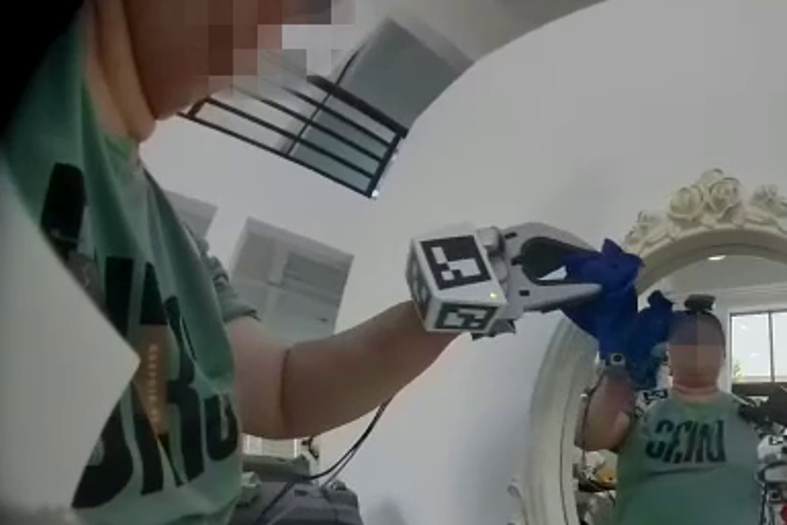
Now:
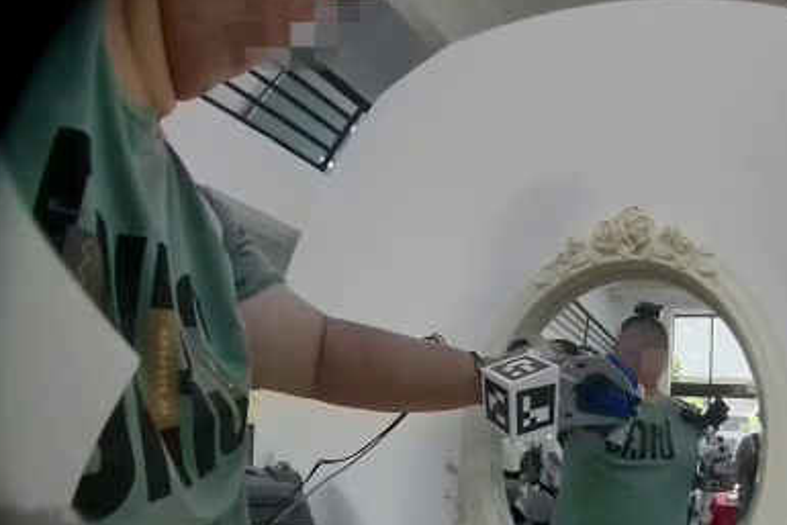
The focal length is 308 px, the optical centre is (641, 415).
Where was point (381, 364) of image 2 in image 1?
moved
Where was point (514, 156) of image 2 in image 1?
[561, 144]
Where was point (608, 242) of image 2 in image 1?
[688, 211]
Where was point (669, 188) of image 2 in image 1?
[751, 148]
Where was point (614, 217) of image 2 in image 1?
[693, 183]
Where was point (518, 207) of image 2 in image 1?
[573, 193]
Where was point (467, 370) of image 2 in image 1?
moved
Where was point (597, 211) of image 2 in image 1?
[668, 182]
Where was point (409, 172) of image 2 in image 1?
[453, 182]
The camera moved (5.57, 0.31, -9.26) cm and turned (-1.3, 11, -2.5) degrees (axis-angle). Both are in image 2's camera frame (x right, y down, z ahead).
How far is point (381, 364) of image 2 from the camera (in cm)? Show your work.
Match in image 1: it moved, so can't triangulate
Depth ≈ 28.2 cm
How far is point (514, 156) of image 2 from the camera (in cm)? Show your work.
Match in image 1: (561, 144)
Lens distortion: too large to triangulate
Depth ≈ 56.9 cm
